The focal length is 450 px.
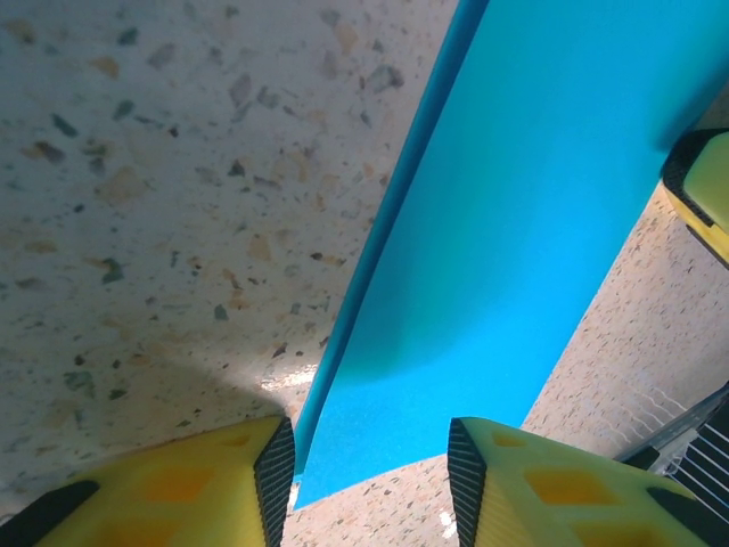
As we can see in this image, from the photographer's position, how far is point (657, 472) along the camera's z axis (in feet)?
1.682

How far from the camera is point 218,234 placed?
6.1 centimetres

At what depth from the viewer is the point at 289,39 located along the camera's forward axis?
53 mm

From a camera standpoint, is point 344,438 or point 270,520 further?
point 344,438

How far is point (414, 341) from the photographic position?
101 millimetres

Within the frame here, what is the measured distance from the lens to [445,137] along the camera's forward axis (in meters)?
0.074

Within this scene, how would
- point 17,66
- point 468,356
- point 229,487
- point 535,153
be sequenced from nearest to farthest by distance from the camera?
point 17,66 → point 229,487 → point 535,153 → point 468,356

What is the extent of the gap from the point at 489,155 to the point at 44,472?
9.0cm

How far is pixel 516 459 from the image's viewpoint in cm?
6.9

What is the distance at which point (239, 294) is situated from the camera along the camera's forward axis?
0.225 ft

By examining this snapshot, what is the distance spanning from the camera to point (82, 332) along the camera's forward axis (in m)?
0.058

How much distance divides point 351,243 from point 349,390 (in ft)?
0.125

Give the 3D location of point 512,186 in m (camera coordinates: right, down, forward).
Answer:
(0.030, -0.018, 0.091)

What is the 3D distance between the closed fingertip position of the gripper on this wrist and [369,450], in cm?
2.7

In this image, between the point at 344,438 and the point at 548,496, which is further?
the point at 344,438

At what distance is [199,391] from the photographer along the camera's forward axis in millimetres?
75

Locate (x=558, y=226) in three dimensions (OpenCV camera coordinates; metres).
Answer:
(0.048, -0.012, 0.109)

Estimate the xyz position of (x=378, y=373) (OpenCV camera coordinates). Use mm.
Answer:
(3, 23, 100)

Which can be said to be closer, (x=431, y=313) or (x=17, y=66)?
(x=17, y=66)

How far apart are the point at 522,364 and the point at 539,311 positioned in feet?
0.074

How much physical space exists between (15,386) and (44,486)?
0.070ft

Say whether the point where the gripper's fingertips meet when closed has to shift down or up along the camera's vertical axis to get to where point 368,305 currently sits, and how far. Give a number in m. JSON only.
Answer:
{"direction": "up", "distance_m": 0.028}

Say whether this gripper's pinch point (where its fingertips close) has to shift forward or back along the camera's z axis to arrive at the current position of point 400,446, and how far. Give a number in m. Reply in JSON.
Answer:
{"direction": "forward", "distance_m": 0.033}

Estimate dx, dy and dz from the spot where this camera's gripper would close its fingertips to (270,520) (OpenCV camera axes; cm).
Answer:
(-1.8, 0.9, -1.7)

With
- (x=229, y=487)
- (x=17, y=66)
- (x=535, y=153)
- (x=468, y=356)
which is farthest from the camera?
(x=468, y=356)

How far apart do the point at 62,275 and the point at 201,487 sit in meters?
0.034

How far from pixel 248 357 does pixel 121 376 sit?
0.020 meters
